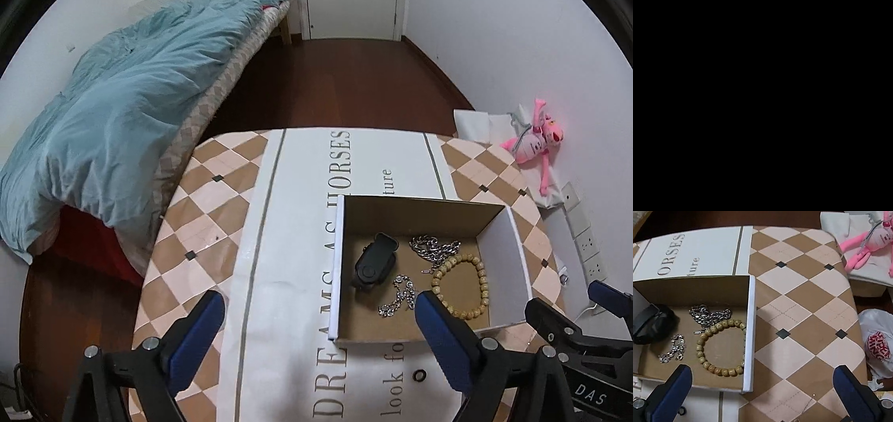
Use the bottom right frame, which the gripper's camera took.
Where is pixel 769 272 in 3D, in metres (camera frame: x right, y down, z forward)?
(0.011, -0.071, 0.277)

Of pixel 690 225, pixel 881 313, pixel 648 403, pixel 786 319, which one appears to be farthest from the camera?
pixel 690 225

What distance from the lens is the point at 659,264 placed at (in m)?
0.292

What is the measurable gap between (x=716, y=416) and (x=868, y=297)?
755mm

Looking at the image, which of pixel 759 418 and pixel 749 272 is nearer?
pixel 759 418

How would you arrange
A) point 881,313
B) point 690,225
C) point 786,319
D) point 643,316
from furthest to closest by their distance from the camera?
point 690,225
point 881,313
point 786,319
point 643,316

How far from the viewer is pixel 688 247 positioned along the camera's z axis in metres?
0.308

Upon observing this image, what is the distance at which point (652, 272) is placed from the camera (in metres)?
0.284

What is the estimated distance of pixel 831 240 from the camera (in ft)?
1.033

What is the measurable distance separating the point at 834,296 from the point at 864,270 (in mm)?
478

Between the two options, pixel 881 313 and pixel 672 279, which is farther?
pixel 881 313

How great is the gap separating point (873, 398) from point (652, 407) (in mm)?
108

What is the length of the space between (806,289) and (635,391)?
30.8 centimetres

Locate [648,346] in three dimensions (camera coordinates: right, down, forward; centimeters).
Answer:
(-17.3, 4.6, 22.1)

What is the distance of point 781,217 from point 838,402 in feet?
3.848

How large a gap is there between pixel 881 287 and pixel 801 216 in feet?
2.498

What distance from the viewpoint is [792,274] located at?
0.901ft

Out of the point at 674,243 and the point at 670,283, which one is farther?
the point at 674,243

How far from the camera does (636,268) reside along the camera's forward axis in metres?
0.292

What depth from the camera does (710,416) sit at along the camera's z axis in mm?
186

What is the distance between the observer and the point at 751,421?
18.5cm

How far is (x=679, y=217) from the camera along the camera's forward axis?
3.603ft

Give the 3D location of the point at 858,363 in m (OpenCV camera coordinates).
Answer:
(0.133, 0.065, 0.211)
